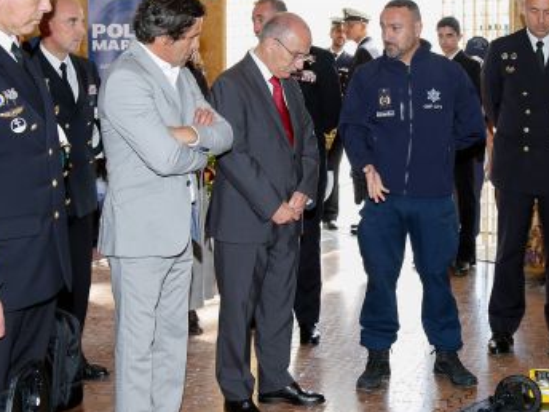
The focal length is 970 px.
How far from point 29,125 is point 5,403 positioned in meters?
0.79

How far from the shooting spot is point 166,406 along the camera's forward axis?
3.73 meters

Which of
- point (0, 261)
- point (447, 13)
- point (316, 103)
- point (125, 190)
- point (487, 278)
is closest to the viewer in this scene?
point (0, 261)

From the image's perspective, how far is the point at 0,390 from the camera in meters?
2.84

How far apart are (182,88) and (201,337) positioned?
2.46 meters

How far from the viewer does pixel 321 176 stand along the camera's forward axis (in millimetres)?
4731

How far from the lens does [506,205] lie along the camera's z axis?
4.94 metres

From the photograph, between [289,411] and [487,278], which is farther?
[487,278]

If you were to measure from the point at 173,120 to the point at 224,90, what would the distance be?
64cm

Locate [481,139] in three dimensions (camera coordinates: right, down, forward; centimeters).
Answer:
(102, -33, 471)

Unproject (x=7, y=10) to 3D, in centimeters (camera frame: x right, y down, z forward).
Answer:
(-74, -55, 279)

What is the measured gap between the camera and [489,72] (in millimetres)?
5065

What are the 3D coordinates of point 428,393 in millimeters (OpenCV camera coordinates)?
(717, 873, 4478)

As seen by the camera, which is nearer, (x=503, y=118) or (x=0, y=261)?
(x=0, y=261)

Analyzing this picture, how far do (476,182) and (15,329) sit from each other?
5.06 metres

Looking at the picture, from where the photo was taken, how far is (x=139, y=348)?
3.37 metres

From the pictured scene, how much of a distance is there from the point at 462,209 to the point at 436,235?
280 centimetres

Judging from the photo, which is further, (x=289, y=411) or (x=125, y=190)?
(x=289, y=411)

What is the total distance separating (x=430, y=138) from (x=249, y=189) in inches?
36.6

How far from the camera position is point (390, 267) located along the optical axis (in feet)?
15.0

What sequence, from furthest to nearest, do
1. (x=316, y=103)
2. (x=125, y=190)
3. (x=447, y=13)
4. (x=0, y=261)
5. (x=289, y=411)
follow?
(x=447, y=13) > (x=316, y=103) > (x=289, y=411) > (x=125, y=190) > (x=0, y=261)

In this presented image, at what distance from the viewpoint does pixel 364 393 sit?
179 inches

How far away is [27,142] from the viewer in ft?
9.39
